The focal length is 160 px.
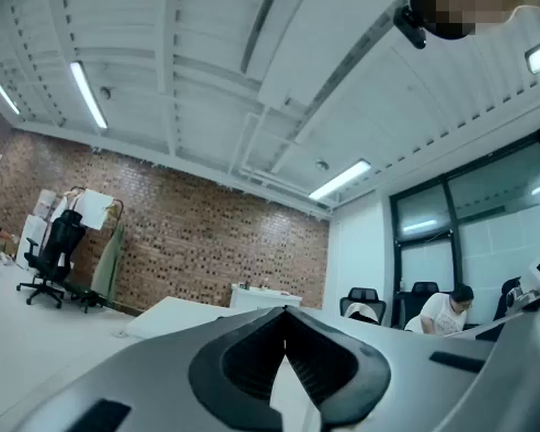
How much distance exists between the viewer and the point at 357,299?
1.589 meters

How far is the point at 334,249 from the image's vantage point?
10.205 ft

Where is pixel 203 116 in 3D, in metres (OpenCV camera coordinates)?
(-0.964, -1.421, 2.127)

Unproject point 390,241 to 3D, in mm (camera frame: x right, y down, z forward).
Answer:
(1845, 382, 2166)

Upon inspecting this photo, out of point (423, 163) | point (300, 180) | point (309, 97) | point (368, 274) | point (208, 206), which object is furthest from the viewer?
point (300, 180)

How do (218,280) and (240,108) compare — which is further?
(218,280)

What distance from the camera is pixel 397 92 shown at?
125.0cm

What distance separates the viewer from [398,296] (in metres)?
1.609

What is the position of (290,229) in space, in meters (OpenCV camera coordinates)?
(0.401, 0.264, 3.164)

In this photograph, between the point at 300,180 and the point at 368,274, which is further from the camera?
the point at 300,180

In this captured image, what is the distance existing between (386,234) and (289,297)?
1754mm

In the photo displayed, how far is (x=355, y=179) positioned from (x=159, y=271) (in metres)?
3.573

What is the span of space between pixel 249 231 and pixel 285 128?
1.730m

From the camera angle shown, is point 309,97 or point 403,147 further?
point 403,147

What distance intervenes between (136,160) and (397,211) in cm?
458.0

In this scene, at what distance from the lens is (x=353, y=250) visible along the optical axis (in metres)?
2.647

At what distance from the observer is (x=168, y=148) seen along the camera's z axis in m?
2.753

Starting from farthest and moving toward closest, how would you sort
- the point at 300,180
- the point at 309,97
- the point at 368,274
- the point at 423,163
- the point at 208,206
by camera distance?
the point at 300,180 → the point at 208,206 → the point at 368,274 → the point at 423,163 → the point at 309,97

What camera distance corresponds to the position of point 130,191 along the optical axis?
2.306 metres

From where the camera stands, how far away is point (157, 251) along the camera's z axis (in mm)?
2230

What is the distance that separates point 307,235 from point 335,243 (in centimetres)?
60.4

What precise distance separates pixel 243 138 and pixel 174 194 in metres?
1.438

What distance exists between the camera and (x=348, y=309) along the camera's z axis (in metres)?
1.276
